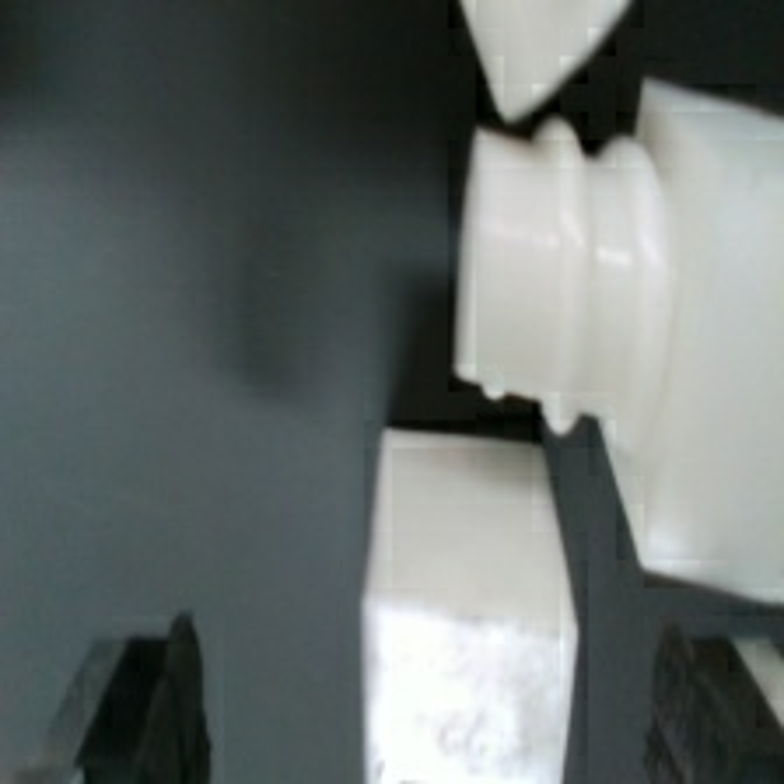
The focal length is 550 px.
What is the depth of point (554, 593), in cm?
8.2
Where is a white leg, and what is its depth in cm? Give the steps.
Pixel: (474, 614)
Edge pixels: (365, 607), (572, 607)
Apparent span = 572 - 365 = 207 px
Physical span ≈ 3.0 cm
Depth = focal length · physical span / apparent span = 550 · 3.0 / 207 = 8.0 cm
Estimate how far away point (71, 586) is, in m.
0.123
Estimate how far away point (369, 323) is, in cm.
10.1
